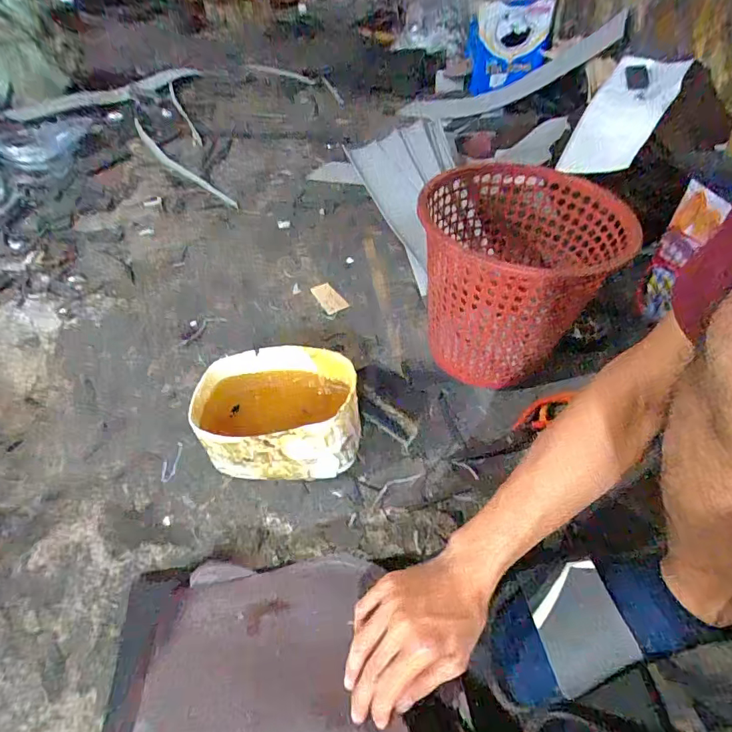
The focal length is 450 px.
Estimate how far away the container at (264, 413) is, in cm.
58.5
